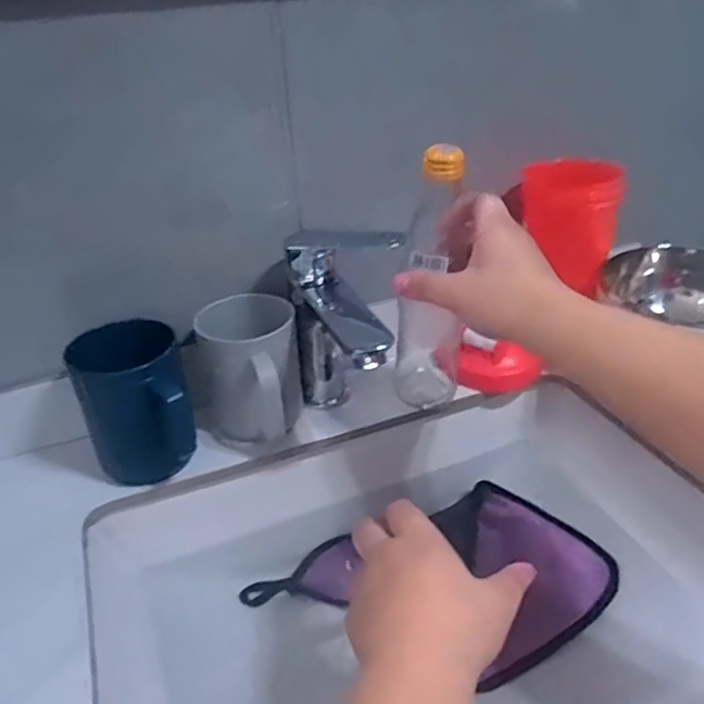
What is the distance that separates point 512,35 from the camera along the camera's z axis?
0.581m

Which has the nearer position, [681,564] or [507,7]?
[681,564]

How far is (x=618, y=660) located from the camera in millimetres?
471

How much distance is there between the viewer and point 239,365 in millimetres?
512

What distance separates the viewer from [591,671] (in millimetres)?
467

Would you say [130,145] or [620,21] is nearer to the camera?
[130,145]

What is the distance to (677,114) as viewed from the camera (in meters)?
0.871

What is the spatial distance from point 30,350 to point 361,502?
328 millimetres

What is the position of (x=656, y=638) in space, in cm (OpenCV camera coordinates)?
(22.5, 21.2, 47.4)

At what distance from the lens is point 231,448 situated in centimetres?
55.1

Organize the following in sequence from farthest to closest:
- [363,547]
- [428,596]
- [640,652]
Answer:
[640,652] → [363,547] → [428,596]

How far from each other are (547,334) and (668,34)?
617 mm

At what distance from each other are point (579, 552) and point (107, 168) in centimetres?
51.8

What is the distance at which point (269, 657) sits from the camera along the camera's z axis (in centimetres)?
50.3

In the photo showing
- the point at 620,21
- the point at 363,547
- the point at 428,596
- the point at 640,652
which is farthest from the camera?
the point at 620,21

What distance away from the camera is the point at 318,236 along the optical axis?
1.743ft

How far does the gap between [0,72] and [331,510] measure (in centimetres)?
45.8

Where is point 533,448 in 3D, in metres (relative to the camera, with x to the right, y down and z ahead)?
(0.183, 0.097, 0.645)

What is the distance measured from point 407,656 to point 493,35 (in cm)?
51.4

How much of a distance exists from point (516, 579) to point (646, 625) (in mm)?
156

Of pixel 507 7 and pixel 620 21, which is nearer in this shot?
pixel 507 7

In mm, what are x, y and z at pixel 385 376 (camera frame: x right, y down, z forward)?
(31, 23, 607)

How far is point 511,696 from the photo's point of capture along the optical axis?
0.457 metres
